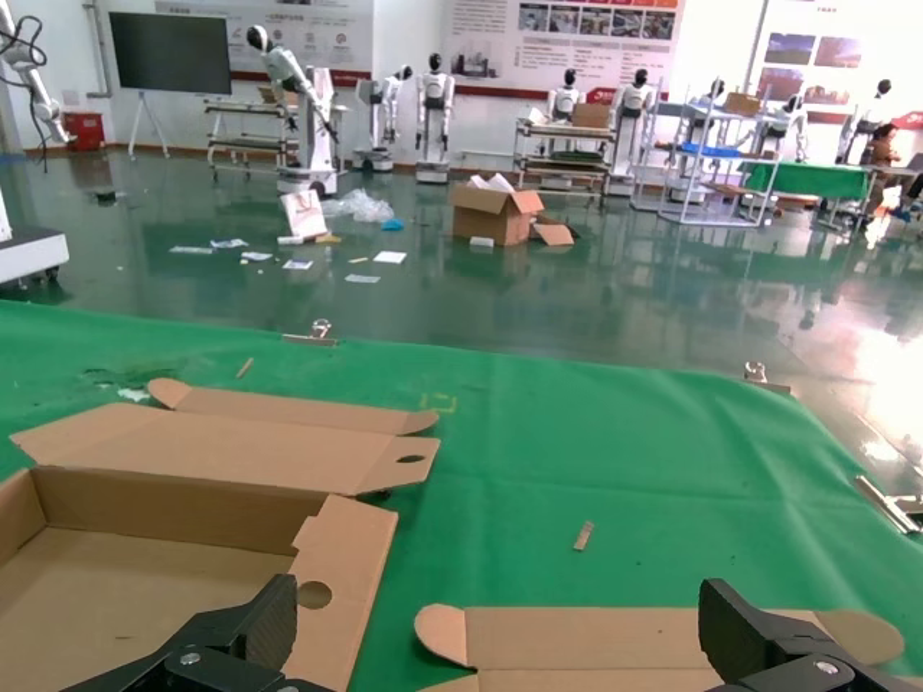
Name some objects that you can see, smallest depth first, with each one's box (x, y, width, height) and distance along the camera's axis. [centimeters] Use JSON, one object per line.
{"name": "small cardboard scrap", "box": [414, 604, 490, 88], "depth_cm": 34.6}
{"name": "open cardboard box", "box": [0, 381, 438, 311], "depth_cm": 40.5}
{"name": "small cardboard scrap", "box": [149, 378, 289, 57], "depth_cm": 58.8}
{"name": "small cardboard scrap", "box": [281, 190, 48, 48], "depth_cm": 379.7}
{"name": "open cardboard box", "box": [451, 185, 93, 62], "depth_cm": 402.1}
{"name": "white humanoid robot", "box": [836, 79, 57, 85], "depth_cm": 474.1}
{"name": "wall poster", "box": [750, 0, 173, 123], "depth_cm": 477.5}
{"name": "clear plastic bag", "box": [322, 189, 72, 34], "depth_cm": 479.1}
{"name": "white humanoid robot", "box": [247, 26, 90, 170], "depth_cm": 505.6}
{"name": "white humanoid robot", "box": [610, 69, 43, 126], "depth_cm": 511.2}
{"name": "black television screen", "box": [110, 13, 121, 81], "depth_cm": 546.3}
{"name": "wall poster", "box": [444, 0, 241, 95], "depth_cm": 564.0}
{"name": "red box", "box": [63, 112, 42, 39], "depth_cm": 567.7}
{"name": "white humanoid robot", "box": [415, 53, 41, 132], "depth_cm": 580.7}
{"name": "white humanoid robot", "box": [353, 65, 59, 107], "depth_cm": 591.6}

